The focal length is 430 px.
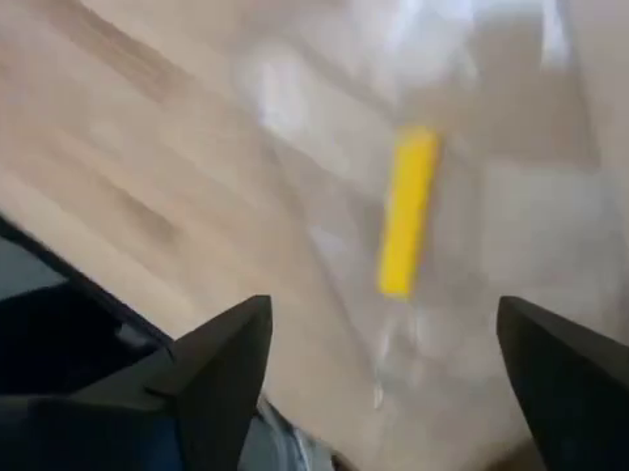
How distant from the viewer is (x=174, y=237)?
0.278 m

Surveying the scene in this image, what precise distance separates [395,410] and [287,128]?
185 millimetres

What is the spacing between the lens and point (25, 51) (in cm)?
26.2

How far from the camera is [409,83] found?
18.6cm

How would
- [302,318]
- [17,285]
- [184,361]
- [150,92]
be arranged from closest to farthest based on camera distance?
[184,361] < [150,92] < [302,318] < [17,285]

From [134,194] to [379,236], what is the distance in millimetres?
159

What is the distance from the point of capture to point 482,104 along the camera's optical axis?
0.581ft

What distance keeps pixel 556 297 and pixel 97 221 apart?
0.287 meters

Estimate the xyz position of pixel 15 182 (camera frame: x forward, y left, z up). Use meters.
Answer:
(0.315, 0.212, 0.038)

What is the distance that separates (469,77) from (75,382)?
0.358 m

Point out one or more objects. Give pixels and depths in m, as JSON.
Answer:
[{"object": "yellow bar", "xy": [408, 208], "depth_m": 0.204}]

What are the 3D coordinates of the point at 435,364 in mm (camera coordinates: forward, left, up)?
(241, -70, -75)

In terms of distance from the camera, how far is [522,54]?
0.164 metres

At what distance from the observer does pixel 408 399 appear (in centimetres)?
26.0

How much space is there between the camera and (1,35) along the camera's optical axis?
26.4 cm

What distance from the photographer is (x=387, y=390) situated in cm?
26.3

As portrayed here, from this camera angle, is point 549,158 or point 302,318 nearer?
point 549,158

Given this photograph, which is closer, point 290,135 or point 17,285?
point 290,135
